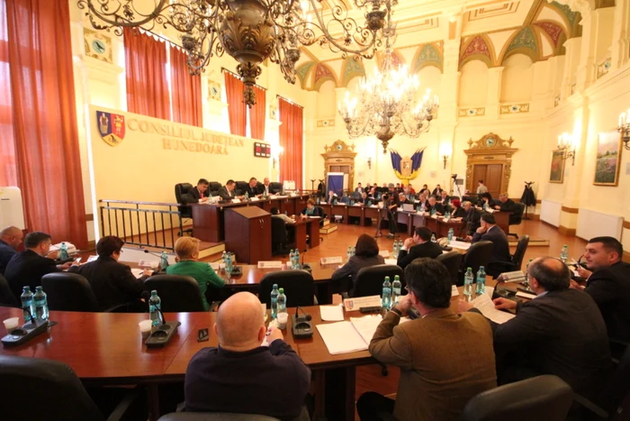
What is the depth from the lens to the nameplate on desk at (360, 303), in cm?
221.5
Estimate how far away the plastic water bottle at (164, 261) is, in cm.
322.3
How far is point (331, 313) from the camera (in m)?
2.094
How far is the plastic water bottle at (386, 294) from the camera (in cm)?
219.5
